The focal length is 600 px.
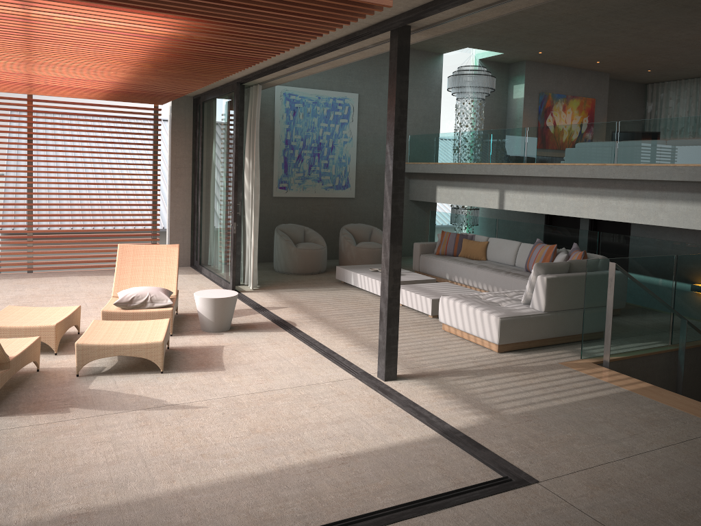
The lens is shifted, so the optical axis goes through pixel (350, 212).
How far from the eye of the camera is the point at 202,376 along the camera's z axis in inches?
201

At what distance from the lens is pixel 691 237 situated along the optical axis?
8976 millimetres

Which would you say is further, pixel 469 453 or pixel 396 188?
pixel 396 188

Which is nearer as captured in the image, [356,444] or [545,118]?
[356,444]

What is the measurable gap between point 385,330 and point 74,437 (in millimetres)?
2421

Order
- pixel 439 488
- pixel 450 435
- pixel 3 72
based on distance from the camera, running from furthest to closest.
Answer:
pixel 3 72, pixel 450 435, pixel 439 488

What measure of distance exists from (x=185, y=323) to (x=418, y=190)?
6.66m

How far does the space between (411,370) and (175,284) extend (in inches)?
120

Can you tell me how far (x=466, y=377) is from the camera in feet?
17.3

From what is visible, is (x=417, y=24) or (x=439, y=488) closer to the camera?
(x=439, y=488)

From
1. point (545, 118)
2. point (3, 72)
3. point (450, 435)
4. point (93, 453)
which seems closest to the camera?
point (93, 453)

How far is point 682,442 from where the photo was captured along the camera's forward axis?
161 inches

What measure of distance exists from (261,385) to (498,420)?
1.88 m

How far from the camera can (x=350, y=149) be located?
11928 mm

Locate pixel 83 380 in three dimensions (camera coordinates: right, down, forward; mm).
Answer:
(-2168, 1368, 4919)

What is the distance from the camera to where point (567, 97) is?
13830mm

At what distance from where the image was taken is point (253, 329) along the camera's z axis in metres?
6.67

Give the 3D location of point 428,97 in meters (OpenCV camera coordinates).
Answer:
(1.65, -2.41, 12.72)

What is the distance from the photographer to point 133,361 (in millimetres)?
5422

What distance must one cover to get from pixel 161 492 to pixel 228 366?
213cm

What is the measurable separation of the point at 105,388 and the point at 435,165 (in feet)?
25.6

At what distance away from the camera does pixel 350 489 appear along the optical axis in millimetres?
3376

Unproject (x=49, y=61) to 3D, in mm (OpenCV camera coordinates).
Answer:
(-3084, -1539, 6201)
